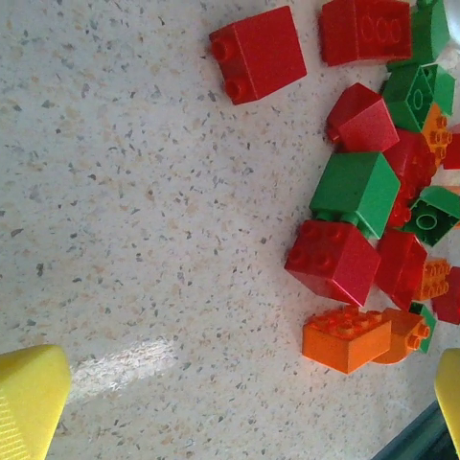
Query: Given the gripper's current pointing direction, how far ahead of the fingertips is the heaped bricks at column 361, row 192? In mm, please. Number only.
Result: 116
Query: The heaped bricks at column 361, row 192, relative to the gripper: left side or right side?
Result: right
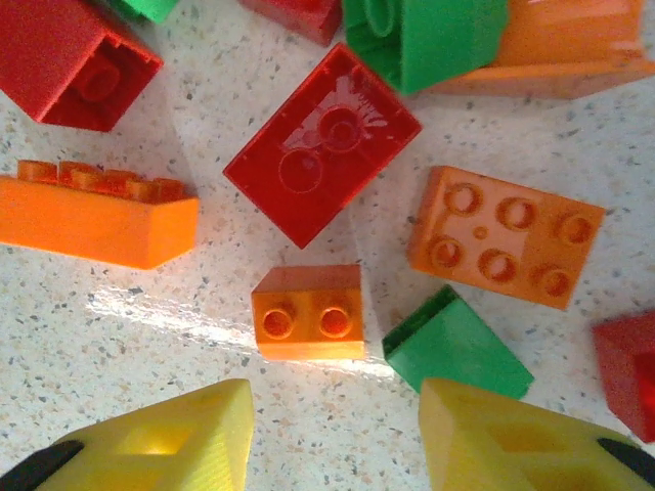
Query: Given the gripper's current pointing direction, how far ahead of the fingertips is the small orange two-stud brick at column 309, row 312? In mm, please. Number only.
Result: 25
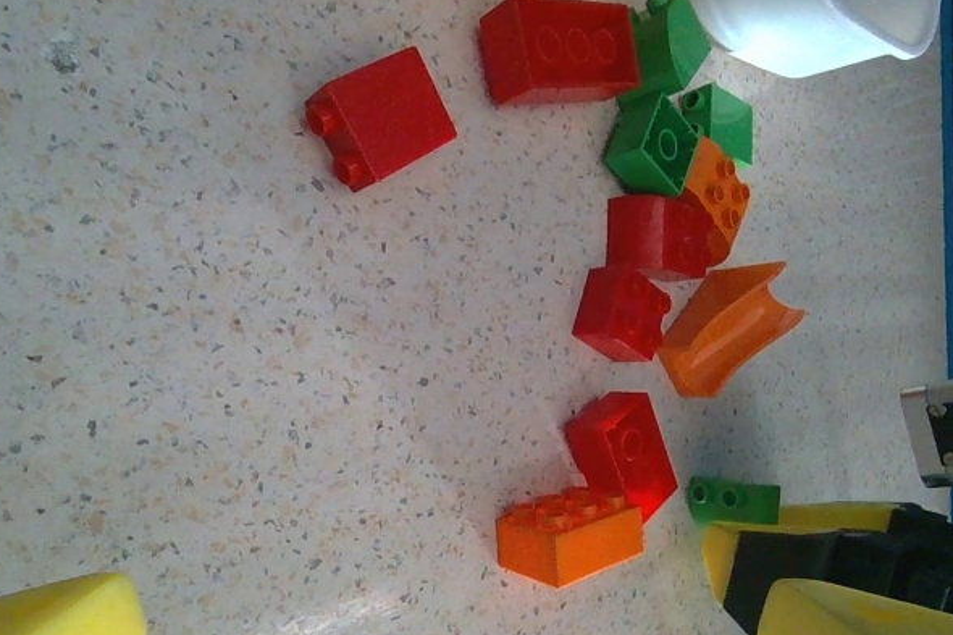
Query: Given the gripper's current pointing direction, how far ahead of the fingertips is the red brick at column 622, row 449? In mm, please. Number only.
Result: 143
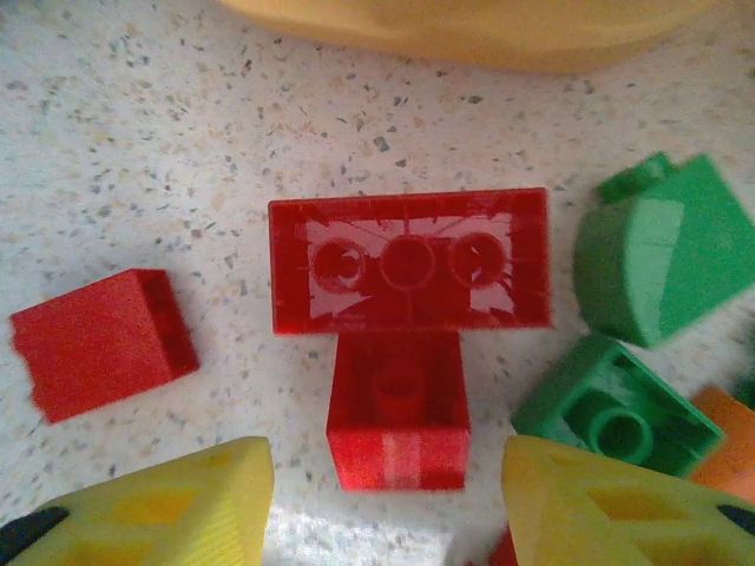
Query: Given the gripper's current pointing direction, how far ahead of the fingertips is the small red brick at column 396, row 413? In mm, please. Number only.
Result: 14
